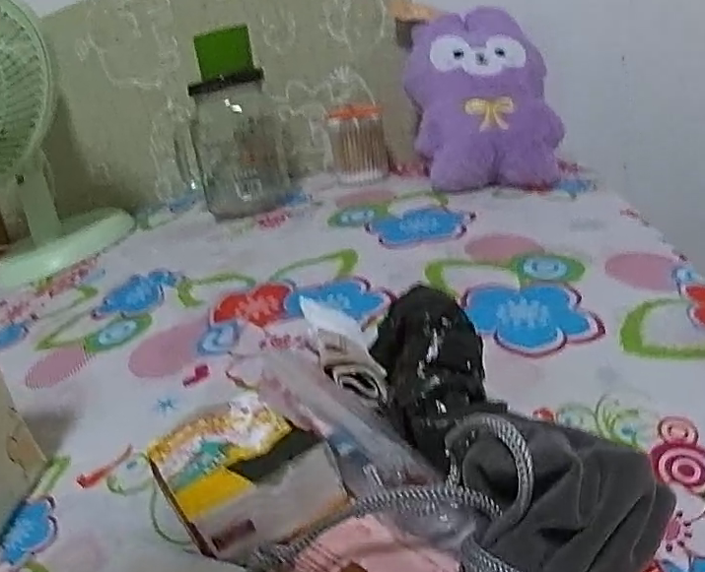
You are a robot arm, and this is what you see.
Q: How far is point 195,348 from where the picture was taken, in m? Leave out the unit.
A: 0.345
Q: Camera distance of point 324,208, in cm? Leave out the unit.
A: 56.6
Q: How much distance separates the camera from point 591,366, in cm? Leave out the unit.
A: 26.4
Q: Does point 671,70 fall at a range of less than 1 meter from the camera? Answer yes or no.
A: yes
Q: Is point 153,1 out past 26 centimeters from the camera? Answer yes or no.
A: yes
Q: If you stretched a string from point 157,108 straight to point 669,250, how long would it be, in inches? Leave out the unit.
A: 22.6
